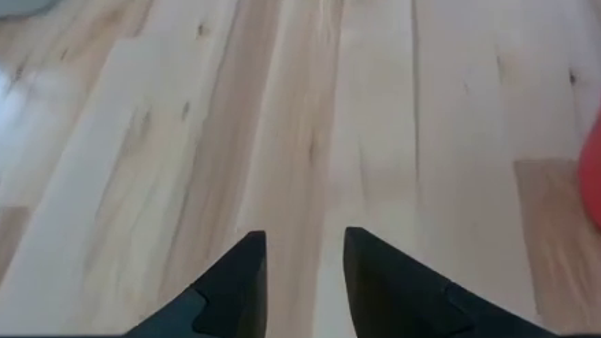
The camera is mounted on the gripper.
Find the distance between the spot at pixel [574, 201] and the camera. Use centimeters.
20.0
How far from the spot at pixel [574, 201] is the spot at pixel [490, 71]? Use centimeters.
8.4
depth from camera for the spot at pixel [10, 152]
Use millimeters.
286
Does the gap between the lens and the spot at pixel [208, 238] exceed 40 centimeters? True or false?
False.
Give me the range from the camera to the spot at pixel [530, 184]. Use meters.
0.209
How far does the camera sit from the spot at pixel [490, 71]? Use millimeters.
249
